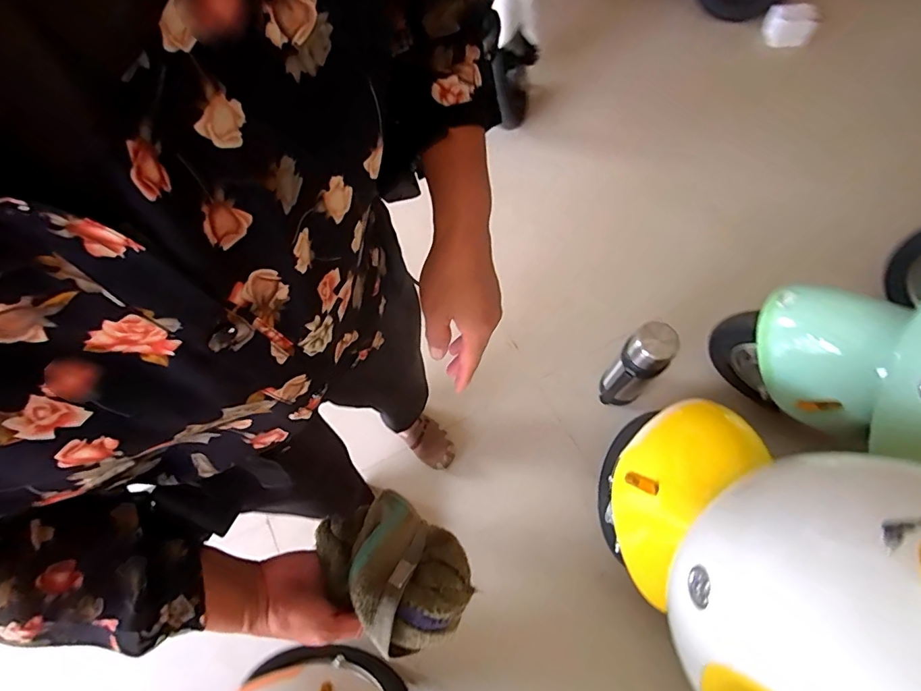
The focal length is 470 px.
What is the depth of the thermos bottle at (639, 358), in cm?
117.2
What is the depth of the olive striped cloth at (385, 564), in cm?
44.9
